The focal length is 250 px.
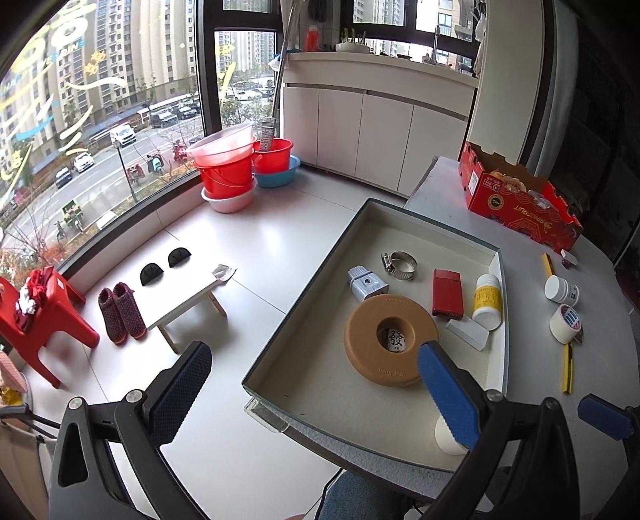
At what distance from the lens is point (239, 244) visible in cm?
110.7

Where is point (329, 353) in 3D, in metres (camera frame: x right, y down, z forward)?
(0.013, 0.070, 0.208)

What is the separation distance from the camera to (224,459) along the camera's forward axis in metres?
0.517

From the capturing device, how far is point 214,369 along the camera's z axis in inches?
27.80

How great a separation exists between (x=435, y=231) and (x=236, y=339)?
704mm

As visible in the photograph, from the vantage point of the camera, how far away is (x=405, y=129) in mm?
1052

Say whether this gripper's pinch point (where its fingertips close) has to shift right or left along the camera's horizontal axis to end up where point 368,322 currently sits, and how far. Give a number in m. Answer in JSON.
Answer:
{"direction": "right", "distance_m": 0.045}

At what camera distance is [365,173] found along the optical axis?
54.23 inches

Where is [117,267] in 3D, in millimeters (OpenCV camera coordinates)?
(-1051, -31, 1003)

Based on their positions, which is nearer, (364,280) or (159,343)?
(364,280)

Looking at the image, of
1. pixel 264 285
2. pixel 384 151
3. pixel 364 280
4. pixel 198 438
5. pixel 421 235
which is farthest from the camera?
pixel 384 151

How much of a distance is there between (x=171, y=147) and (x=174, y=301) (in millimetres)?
979

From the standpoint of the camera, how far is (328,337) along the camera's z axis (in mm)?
218

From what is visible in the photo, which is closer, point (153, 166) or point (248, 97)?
point (153, 166)

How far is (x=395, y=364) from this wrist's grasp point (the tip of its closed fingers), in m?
0.083

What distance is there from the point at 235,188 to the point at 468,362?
4.123ft

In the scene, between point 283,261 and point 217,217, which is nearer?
point 283,261

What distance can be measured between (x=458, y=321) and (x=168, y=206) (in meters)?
1.417

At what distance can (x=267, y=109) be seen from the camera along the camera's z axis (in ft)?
4.544

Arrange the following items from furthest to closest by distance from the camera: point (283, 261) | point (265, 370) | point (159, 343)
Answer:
point (283, 261)
point (159, 343)
point (265, 370)

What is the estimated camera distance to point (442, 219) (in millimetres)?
367

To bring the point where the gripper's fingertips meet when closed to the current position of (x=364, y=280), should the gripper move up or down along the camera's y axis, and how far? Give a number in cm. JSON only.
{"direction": "up", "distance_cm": 2.8}

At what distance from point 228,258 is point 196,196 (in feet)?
1.849

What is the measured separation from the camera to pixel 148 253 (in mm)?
1064

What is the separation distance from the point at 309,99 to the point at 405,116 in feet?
1.984

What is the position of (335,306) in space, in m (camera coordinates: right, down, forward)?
(0.021, 0.033, 0.242)

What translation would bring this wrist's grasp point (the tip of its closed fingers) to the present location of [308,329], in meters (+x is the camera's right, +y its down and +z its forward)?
(-0.005, 0.017, 0.093)
